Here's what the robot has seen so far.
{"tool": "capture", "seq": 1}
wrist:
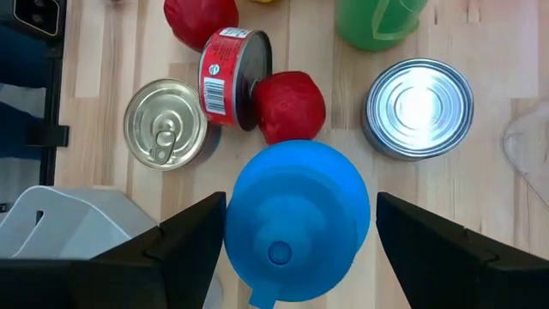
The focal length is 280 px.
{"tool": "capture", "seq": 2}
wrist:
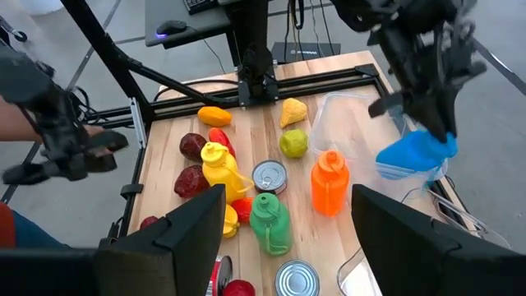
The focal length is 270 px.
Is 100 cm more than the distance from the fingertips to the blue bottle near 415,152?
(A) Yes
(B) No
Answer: (A)
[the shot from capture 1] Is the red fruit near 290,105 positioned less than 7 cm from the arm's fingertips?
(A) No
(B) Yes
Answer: (A)
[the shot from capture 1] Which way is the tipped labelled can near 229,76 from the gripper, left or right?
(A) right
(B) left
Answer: (B)
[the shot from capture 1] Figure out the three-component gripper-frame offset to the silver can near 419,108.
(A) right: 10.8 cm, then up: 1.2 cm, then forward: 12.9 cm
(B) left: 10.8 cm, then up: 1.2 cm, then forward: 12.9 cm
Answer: (A)
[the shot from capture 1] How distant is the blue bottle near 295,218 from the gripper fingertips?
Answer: 2.3 cm
